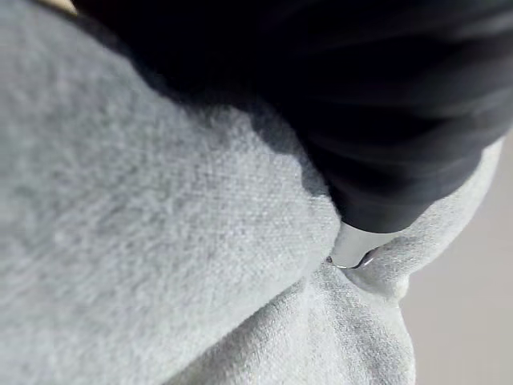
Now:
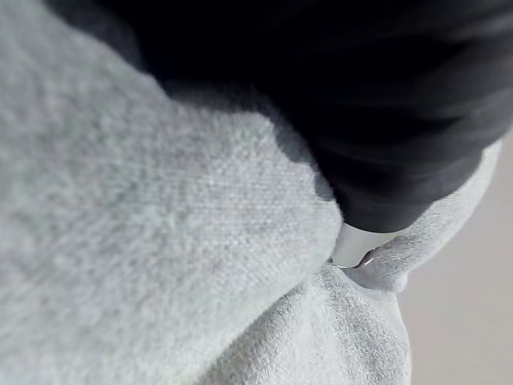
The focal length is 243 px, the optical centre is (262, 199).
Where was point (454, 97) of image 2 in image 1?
on the gripper
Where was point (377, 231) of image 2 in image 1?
on the gripper
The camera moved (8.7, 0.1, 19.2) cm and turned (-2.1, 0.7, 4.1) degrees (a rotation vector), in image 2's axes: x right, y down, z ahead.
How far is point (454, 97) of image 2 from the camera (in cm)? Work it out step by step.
Same point in image 1: it moves with the camera, so can't triangulate
Depth ~ 4.4 cm
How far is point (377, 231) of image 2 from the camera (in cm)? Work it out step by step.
Same point in image 1: it moves with the camera, so can't triangulate
Depth ~ 8.2 cm
